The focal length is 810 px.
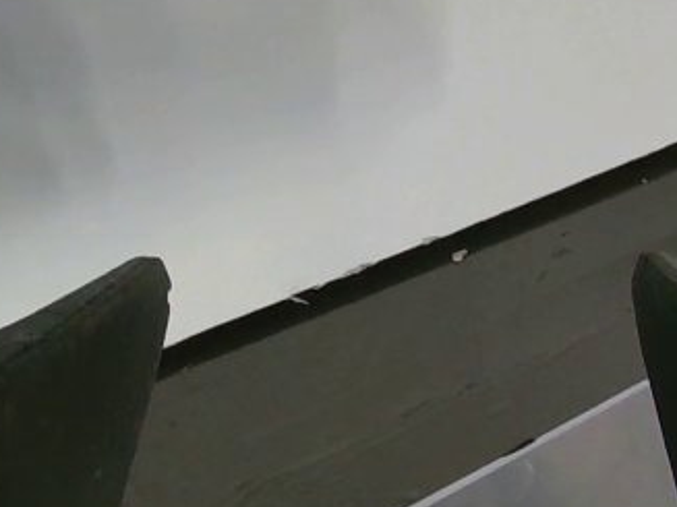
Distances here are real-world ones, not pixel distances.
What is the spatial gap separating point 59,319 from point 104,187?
64 mm

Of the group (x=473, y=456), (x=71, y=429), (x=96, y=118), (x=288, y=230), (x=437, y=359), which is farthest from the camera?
(x=473, y=456)

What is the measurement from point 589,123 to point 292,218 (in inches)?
3.78

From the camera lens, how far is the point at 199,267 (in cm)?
19.9

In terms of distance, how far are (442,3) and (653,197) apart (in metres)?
0.130

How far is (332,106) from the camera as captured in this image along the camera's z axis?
0.186 m

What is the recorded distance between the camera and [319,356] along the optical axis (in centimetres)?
23.8

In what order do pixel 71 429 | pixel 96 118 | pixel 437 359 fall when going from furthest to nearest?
pixel 437 359
pixel 96 118
pixel 71 429

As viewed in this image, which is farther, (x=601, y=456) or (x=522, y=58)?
(x=601, y=456)

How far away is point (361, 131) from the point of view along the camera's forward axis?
0.195 metres

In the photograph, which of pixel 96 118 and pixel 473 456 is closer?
pixel 96 118

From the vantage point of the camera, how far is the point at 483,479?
334 mm

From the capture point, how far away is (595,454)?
1.240ft

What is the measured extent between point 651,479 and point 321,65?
355 millimetres

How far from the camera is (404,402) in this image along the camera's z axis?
27.2 cm

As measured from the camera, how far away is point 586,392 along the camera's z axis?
1.089 ft

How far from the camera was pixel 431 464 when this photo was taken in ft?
1.003

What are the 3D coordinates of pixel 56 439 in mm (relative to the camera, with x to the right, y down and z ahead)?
(-36, 23, 108)

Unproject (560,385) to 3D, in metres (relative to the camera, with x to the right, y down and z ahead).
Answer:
(0.087, 0.052, 0.317)

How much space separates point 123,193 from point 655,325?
0.110 metres

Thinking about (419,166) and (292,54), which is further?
(419,166)

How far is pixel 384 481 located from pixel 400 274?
97mm

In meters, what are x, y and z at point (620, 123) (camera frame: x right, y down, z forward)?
(0.087, -0.040, 0.241)
